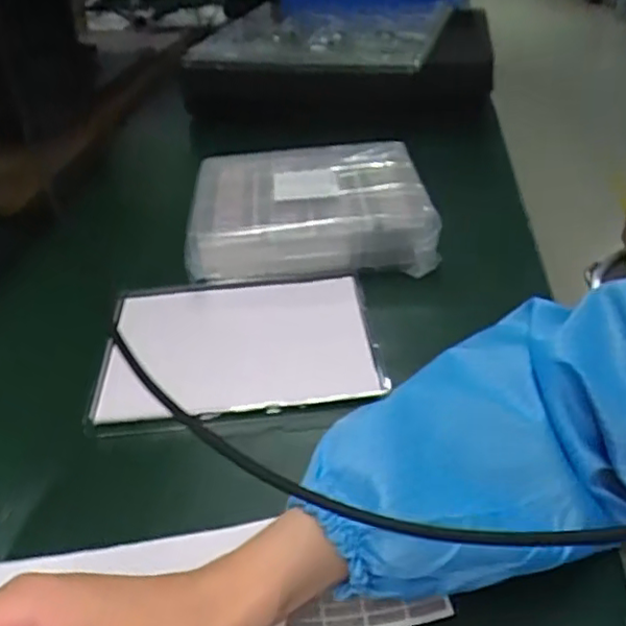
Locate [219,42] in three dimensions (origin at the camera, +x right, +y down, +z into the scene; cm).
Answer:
(-13.1, -37.9, 91.5)

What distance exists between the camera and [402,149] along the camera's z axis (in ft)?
2.152

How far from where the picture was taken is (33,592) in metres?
0.247

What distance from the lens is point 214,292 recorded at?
1.864ft

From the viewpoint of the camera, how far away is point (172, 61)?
91.3 centimetres

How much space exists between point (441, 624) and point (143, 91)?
3.036 feet

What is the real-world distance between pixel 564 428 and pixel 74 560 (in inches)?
11.06

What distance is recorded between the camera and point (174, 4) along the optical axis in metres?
1.590

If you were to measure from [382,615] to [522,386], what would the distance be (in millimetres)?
140

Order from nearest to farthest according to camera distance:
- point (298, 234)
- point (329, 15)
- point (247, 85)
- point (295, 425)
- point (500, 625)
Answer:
point (500, 625)
point (295, 425)
point (298, 234)
point (247, 85)
point (329, 15)

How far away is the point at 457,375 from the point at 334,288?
0.717 feet

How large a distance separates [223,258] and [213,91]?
1.465ft

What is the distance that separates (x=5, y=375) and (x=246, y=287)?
2.393ft

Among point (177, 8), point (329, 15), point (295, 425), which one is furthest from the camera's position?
point (177, 8)

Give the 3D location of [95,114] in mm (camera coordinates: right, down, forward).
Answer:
(-384, -351, 1151)

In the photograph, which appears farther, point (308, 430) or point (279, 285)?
point (279, 285)

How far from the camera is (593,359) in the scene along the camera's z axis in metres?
0.338

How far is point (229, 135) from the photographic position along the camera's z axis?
1.010 m

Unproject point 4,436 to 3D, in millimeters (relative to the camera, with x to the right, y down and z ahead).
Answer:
(-554, 222, 1173)

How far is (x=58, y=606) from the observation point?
0.243m

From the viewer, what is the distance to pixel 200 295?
0.568 m

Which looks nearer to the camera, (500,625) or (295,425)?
(500,625)

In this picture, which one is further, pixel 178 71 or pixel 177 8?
pixel 177 8
